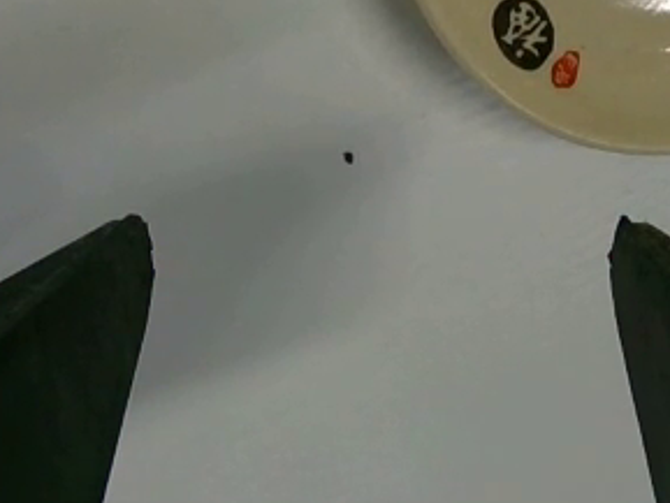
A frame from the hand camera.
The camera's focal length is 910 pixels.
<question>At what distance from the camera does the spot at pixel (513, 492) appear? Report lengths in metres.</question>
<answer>0.273 m</answer>
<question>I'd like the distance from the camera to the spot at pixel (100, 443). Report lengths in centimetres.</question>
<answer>13.6 cm</answer>
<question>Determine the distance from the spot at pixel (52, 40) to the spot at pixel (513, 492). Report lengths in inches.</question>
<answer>7.1 in</answer>
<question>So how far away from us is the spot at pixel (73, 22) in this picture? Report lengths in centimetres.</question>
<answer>18.1 cm</answer>
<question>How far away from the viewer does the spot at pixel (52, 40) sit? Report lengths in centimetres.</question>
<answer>18.2 cm</answer>
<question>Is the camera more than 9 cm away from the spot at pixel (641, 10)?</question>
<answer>yes</answer>
